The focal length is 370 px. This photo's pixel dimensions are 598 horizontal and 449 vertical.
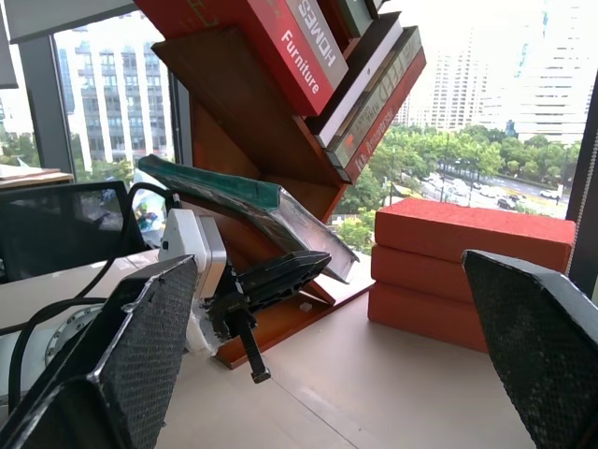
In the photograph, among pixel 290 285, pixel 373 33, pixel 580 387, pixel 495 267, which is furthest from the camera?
pixel 373 33

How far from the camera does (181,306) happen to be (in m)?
0.09

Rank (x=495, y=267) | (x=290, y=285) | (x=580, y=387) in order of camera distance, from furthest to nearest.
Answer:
(x=290, y=285)
(x=495, y=267)
(x=580, y=387)

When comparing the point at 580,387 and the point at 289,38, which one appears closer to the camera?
the point at 580,387

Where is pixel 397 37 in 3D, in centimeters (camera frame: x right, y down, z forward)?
(13.6, -24.4, 47.9)

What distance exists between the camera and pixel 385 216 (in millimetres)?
483

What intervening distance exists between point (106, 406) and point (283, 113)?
383 mm

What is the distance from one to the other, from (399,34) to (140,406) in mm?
526

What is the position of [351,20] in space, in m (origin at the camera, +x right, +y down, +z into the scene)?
(0.066, -0.232, 0.417)

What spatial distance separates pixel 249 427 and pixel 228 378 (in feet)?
0.24

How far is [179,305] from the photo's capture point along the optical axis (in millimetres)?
89

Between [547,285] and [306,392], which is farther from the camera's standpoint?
[306,392]

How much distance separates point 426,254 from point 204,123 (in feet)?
1.16

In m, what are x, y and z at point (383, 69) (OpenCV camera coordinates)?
(0.114, -0.196, 0.465)

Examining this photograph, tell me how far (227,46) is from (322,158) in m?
0.17

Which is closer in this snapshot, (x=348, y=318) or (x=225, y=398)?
(x=225, y=398)

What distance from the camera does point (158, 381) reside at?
0.07m

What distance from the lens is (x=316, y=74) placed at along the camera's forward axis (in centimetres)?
38.2

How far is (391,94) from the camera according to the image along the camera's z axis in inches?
19.15

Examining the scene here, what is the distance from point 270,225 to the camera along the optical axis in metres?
0.34

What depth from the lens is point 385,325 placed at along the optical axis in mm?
528

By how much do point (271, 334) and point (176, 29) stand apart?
37.8 centimetres

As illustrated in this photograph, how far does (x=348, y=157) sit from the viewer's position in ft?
1.50
